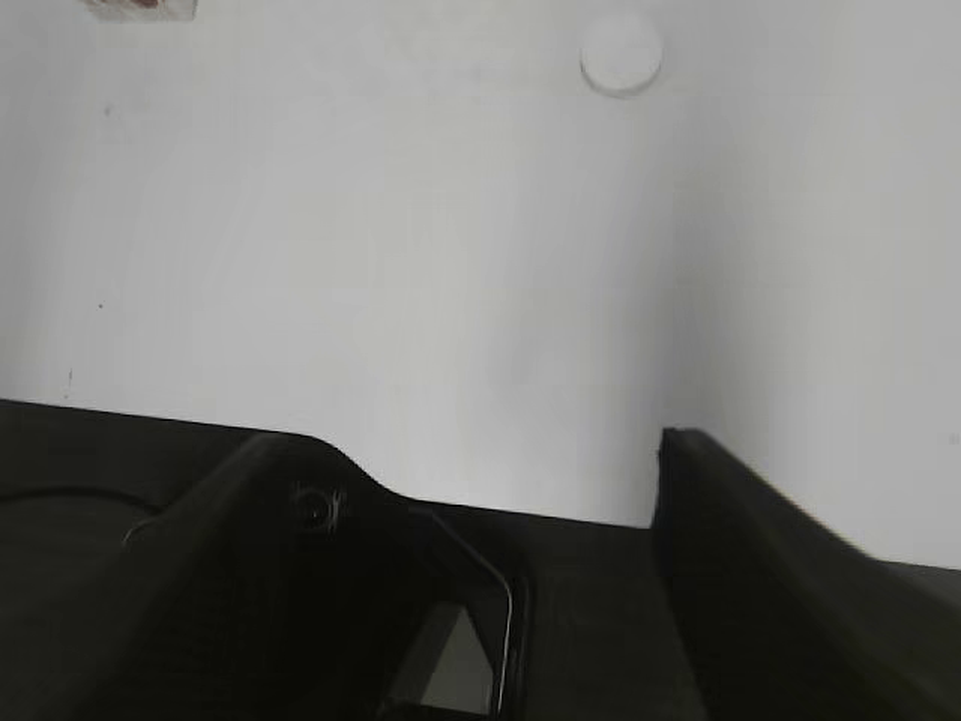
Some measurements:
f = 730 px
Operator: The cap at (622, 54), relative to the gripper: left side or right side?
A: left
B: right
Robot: B
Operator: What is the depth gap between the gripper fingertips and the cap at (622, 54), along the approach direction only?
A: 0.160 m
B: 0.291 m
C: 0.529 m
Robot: B
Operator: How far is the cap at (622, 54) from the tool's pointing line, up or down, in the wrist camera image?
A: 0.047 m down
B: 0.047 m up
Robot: B
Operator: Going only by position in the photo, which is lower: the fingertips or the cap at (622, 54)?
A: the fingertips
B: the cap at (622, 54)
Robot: A
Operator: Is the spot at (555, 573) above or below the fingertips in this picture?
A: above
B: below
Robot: B
